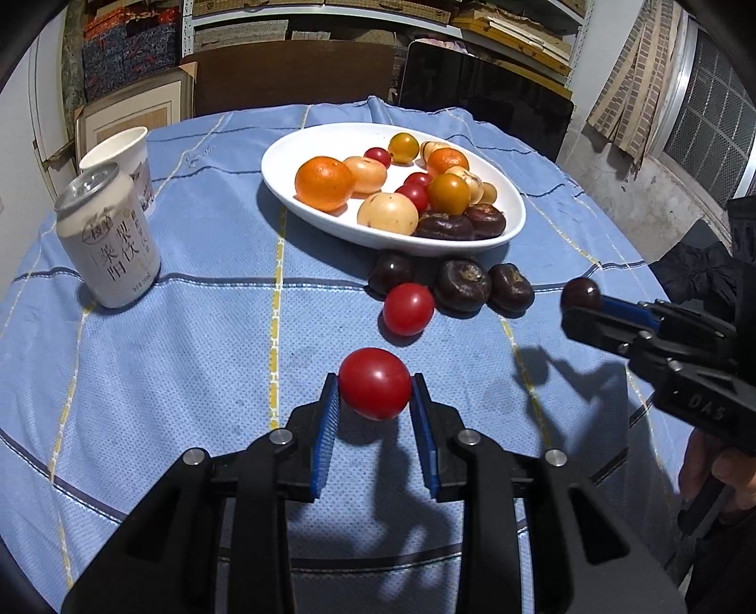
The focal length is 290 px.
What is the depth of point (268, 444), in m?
0.073
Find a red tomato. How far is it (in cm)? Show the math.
Location: (373, 380)
Opposite edges: (344, 360), (405, 406)
Size in pixels = sqrt((405 - 344)^2 + (406 - 360)^2) = 76 px
Real size ≈ 3.0 cm
Depth = focal length * real size / size in pixels = 290 * 3.0 / 76 = 11.4 cm
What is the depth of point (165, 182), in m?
0.246
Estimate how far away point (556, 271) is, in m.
0.249
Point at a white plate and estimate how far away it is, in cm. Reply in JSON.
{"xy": [339, 141], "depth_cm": 30.4}
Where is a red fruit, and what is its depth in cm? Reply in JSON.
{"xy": [416, 192], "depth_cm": 21.8}
